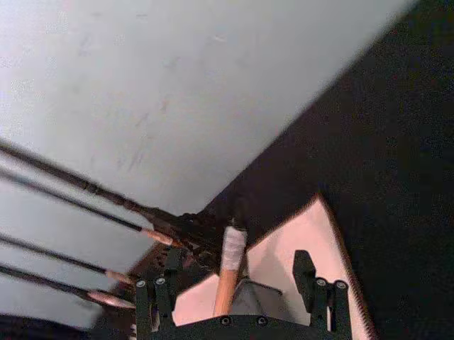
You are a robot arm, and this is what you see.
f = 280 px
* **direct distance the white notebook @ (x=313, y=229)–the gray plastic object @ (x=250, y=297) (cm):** 9.2
